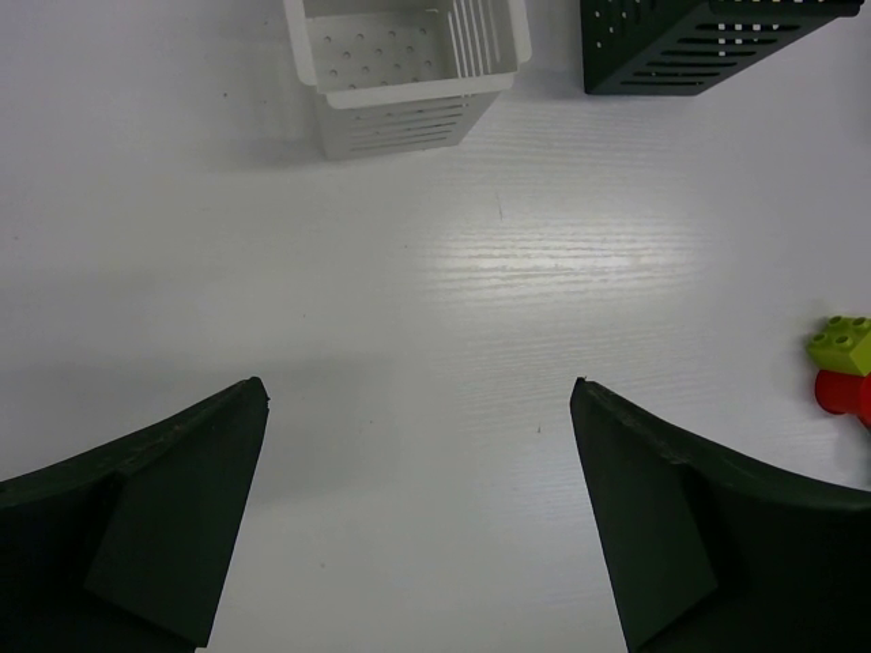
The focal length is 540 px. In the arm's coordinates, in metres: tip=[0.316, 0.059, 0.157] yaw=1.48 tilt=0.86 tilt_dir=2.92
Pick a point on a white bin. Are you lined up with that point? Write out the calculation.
White bin: at (403, 74)
Where the gripper would land if lowered straight down: (387, 356)
Gap right in the image ≈ 0.010 m
Gap up in the image ≈ 0.154 m
Image right, in the arm's axes = (cos(yaw), sin(yaw)) = (cos(1.48), sin(1.48)) = (0.091, 0.996)
Image up, in the arm's axes = (-sin(yaw), cos(yaw)) = (-0.996, 0.091)
Move = gap right * image right + gap up * image up = 0.010 * (0.091, 0.996) + 0.154 * (-0.996, 0.091) = (-0.152, 0.024) m
Goal = tip + move = (0.316, 0.059) + (-0.152, 0.024) = (0.164, 0.083) m
Length of the move = sqrt((-0.152)^2 + 0.024^2) = 0.154 m
Lined up (within 0.02 m)? 0.154 >= 0.02, so no
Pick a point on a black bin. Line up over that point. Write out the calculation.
Black bin: at (645, 46)
Where the gripper would land if lowered straight down: (387, 356)
Gap right in the image ≈ 0.117 m
Gap up in the image ≈ 0.146 m
Image right, in the arm's axes = (cos(yaw), sin(yaw)) = (cos(1.48), sin(1.48)) = (0.091, 0.996)
Image up, in the arm's axes = (-sin(yaw), cos(yaw)) = (-0.996, 0.091)
Move = gap right * image right + gap up * image up = 0.117 * (0.091, 0.996) + 0.146 * (-0.996, 0.091) = (-0.135, 0.130) m
Goal = tip + move = (0.316, 0.059) + (-0.135, 0.130) = (0.181, 0.189) m
Length of the move = sqrt((-0.135)^2 + 0.130^2) = 0.187 m
Lined up already (within 0.02 m)? 0.187 >= 0.02, so no
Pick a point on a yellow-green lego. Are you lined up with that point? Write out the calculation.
Yellow-green lego: at (839, 347)
Where the gripper would land if lowered straight down: (387, 356)
Gap right in the image ≈ 0.277 m
Gap up in the image ≈ 0.000 m
Image right, in the arm's axes = (cos(yaw), sin(yaw)) = (cos(1.48), sin(1.48)) = (0.091, 0.996)
Image up, in the arm's axes = (-sin(yaw), cos(yaw)) = (-0.996, 0.091)
Move = gap right * image right + gap up * image up = 0.277 * (0.091, 0.996) + 0.000 * (-0.996, 0.091) = (0.025, 0.276) m
Goal = tip + move = (0.316, 0.059) + (0.025, 0.276) = (0.341, 0.335) m
Length of the move = sqrt(0.025^2 + 0.276^2) = 0.277 m
Lined up (within 0.02 m)? 0.277 >= 0.02, so no
